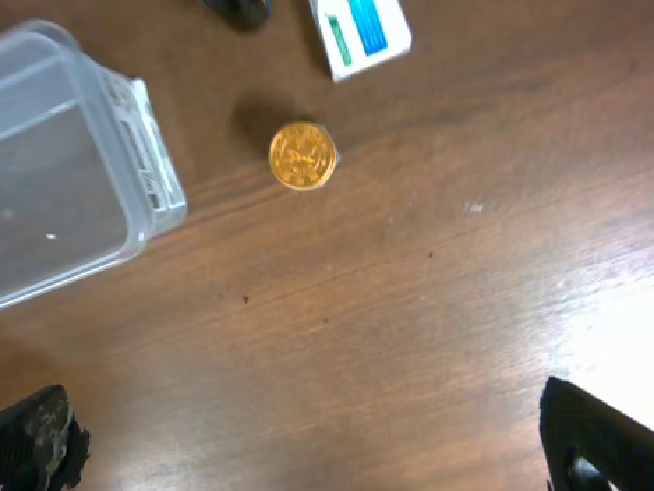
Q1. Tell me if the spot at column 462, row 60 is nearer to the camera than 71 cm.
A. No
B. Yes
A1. B. Yes

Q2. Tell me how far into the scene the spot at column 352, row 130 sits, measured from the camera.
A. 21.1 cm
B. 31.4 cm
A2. B. 31.4 cm

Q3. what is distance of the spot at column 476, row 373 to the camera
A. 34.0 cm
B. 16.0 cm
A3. A. 34.0 cm

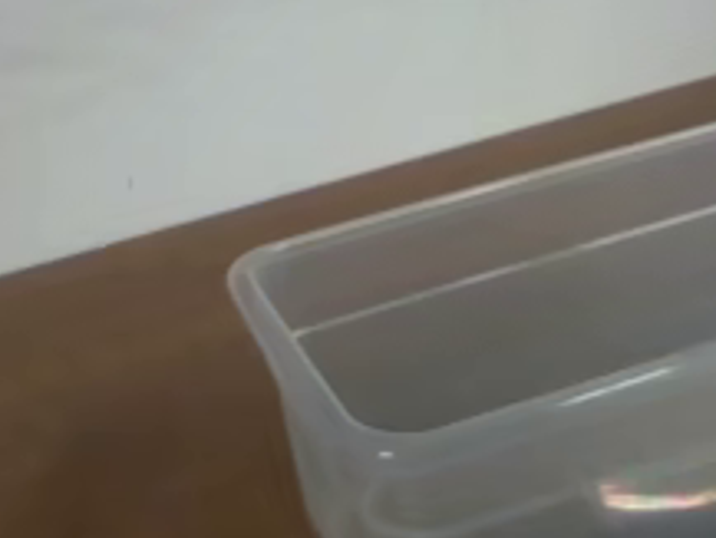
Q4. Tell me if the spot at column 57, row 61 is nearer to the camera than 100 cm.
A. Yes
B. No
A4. A. Yes

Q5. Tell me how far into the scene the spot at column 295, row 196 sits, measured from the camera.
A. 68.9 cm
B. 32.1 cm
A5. A. 68.9 cm

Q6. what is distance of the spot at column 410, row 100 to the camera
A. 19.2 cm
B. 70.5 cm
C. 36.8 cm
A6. B. 70.5 cm

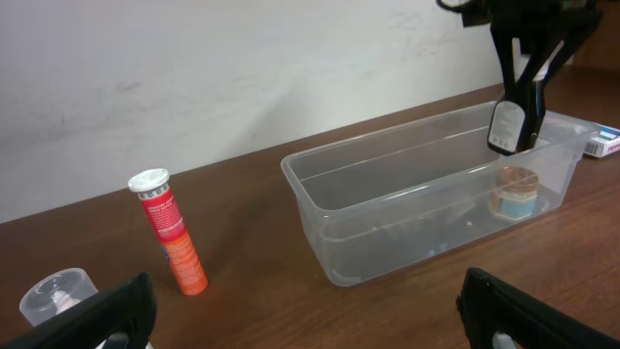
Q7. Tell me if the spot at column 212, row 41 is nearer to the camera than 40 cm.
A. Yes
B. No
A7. B. No

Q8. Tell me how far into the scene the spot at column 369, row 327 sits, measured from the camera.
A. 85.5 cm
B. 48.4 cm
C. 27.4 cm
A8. C. 27.4 cm

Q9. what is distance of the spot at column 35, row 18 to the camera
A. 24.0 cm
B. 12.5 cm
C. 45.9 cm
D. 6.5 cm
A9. C. 45.9 cm

